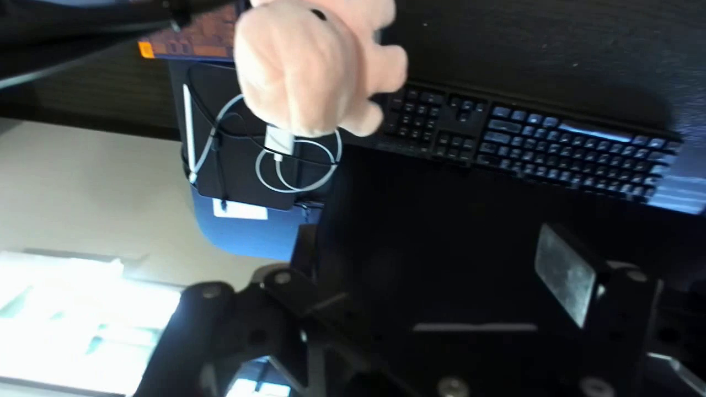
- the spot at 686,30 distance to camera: 20.9in
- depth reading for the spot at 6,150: 48.4in
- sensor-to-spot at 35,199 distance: 41.9in
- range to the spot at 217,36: 21.2in
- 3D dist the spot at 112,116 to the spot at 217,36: 44.3in
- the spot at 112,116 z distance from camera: 56.4in
